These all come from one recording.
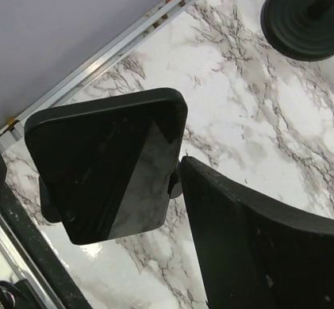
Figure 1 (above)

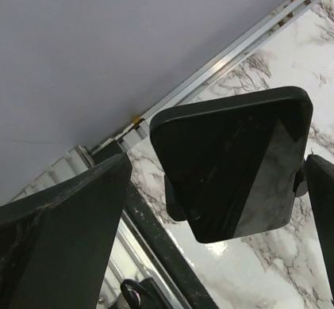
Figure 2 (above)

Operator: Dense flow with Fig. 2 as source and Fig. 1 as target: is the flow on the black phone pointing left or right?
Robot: Left.
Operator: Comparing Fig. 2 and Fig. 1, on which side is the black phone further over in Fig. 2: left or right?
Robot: Right.
